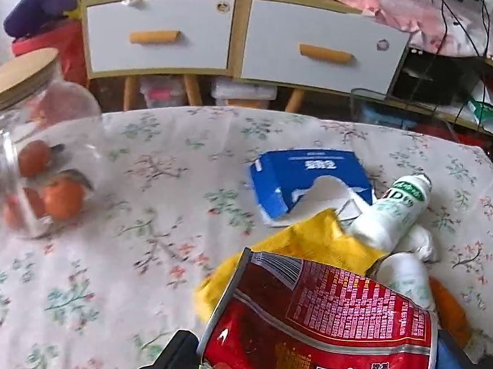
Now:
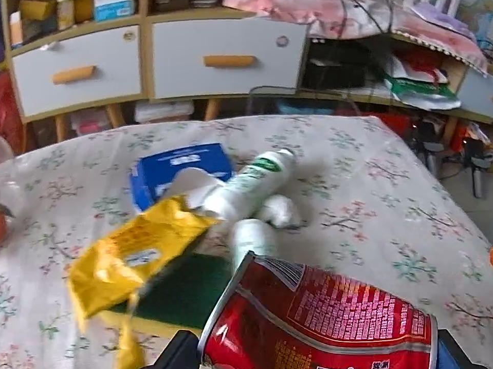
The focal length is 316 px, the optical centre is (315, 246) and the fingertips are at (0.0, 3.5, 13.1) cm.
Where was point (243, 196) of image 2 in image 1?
[397, 224]
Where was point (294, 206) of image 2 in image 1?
[432, 240]
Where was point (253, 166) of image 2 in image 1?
[399, 190]
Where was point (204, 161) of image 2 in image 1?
[340, 170]
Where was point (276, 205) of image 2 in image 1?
[421, 238]
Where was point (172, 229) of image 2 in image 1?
[333, 254]
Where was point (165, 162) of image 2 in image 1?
[299, 163]
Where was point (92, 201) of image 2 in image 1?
[203, 190]
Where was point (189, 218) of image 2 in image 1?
[352, 244]
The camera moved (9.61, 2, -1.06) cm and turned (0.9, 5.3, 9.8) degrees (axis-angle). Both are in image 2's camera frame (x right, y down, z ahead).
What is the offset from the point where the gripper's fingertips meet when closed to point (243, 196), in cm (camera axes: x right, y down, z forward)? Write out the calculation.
In image 1: (397, 224)
Lens distortion: small
Without the rotation = (397, 224) rotated by (-0.9, -5.3, -9.8) degrees = (362, 218)
Disparity in x = 362 - 243 = 119 px
Pixels from centre = 362 - 315 = 47 px
Depth = (focal length * move right - pixels from centre * move ahead) / disparity = (316 * 9.61 - 47 * (-1.06)) / 119 = (3036.76 - (-49.82)) / 119 = 3086.58 / 119 = 25.9 cm
Right of the camera: about -6.0 cm
Down from the camera: about -4.3 cm
Offset = (right, down, depth) - fingertips = (-6.0, -4.3, 25.9) - (0.0, 3.5, 13.1) = (-6.0, -7.8, 12.8) cm
Between the fingers? no
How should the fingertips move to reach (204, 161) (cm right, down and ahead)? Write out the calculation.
In image 1: (340, 170)
Lens distortion: too large to triangulate
Estimated depth: about 29.2 cm
Right of the camera: about -11.0 cm
Down from the camera: about -8.5 cm
Offset = (right, down, depth) - fingertips = (-11.0, -8.5, 29.2) - (0.0, 3.5, 13.1) = (-11.0, -12.0, 16.1) cm
Between the fingers? no
